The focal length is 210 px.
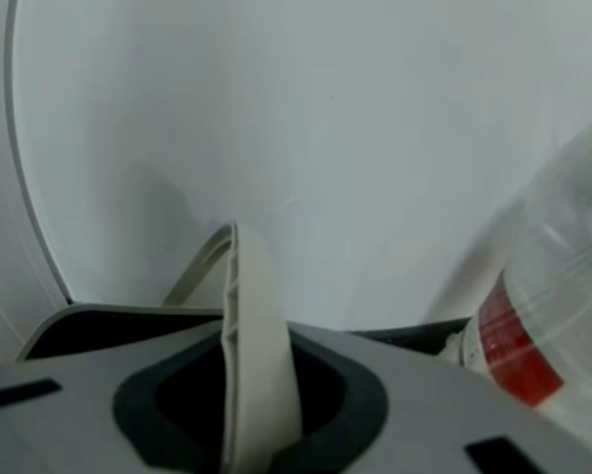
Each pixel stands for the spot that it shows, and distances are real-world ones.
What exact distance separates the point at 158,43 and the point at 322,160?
0.595 ft

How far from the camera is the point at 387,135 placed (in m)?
0.18

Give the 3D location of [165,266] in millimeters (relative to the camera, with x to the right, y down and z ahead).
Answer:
(-153, 39, 225)

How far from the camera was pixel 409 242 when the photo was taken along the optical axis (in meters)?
0.24

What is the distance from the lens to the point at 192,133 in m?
0.16

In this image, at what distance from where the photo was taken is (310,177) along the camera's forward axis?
193 millimetres

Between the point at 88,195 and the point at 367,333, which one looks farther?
the point at 367,333

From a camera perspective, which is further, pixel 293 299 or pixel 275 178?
pixel 293 299

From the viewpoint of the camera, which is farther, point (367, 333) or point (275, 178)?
point (367, 333)

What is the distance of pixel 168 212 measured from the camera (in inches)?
7.64

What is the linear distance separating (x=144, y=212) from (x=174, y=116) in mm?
108

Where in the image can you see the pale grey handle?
(252,336)

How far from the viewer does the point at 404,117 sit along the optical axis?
0.554 feet

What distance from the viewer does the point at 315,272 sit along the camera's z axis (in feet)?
0.80

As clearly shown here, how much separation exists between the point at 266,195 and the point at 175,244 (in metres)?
0.12

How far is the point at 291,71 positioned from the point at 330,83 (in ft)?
0.11

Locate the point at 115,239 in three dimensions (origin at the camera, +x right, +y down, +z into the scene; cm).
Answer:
(-21.4, 0.8, 20.2)

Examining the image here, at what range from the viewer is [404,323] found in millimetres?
311
